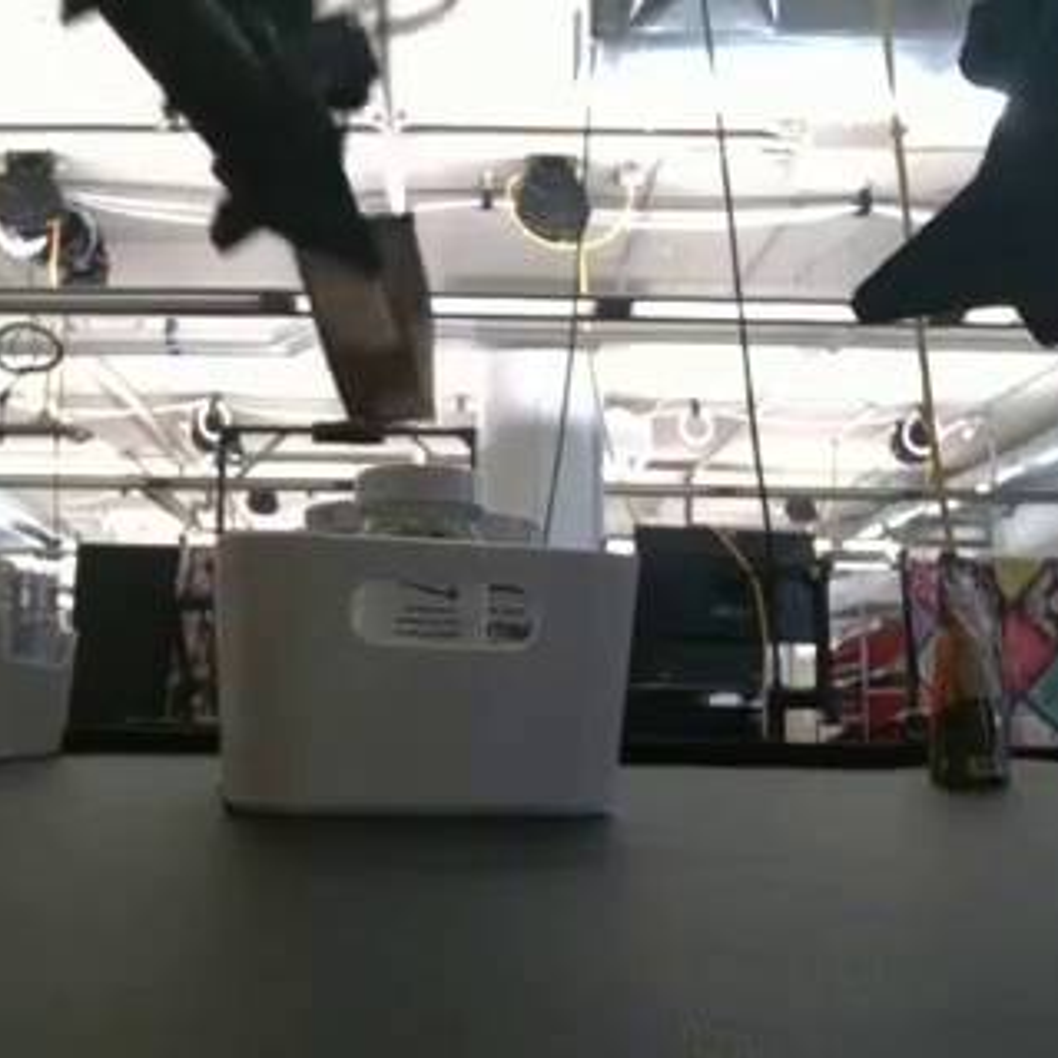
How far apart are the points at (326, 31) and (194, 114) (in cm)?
10.1
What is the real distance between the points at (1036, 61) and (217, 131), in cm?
38.5
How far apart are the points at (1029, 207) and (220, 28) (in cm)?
40.5
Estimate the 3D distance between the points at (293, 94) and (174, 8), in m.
0.113
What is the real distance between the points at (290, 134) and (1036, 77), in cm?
34.2
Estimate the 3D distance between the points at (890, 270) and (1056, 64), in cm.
9.1
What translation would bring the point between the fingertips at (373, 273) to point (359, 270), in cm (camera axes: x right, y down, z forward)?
-0.7, 0.0, -0.7
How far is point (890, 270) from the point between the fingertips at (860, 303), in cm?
1.5
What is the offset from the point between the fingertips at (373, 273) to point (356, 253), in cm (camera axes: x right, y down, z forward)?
-0.9, -0.8, -1.0
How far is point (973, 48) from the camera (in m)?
0.419
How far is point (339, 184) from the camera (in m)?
0.593
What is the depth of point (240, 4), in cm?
61.6
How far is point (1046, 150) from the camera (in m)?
0.363
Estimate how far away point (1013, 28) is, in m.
0.393
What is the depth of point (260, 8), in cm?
61.3
